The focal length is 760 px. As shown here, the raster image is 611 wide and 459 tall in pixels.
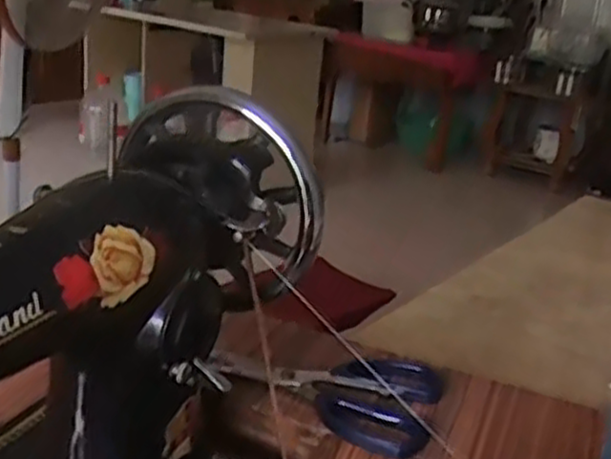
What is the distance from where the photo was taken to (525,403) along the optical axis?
21.95 inches

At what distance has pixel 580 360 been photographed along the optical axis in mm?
1150

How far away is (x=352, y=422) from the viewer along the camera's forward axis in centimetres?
50.9

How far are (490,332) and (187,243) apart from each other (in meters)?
0.879

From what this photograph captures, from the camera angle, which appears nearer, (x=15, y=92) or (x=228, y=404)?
(x=228, y=404)

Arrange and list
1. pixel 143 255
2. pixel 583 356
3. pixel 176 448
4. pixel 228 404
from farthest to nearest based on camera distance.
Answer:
1. pixel 583 356
2. pixel 228 404
3. pixel 176 448
4. pixel 143 255

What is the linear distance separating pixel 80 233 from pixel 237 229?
9.6 centimetres

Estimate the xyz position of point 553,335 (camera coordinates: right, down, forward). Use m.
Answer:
(0.391, 0.166, 1.198)

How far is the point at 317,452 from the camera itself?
48.8 cm

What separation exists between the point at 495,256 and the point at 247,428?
3.769 feet

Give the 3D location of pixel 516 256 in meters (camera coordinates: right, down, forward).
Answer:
(0.439, 0.057, 1.582)

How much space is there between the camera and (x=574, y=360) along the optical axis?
1.149 m

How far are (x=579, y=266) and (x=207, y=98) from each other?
1.191m

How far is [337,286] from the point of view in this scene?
186.7 centimetres

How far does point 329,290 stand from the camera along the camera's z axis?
186.3 centimetres

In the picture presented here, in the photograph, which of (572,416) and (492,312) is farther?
(492,312)

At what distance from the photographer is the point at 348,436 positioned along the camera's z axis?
1.634 ft

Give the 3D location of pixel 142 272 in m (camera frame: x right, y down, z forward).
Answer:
(-0.074, 0.019, 0.345)

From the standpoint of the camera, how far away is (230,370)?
22.26 inches

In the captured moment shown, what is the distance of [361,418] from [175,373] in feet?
0.585

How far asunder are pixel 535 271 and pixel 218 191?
1.193m

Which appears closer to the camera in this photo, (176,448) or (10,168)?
(176,448)

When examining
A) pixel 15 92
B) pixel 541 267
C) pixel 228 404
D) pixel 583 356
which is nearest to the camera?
pixel 228 404
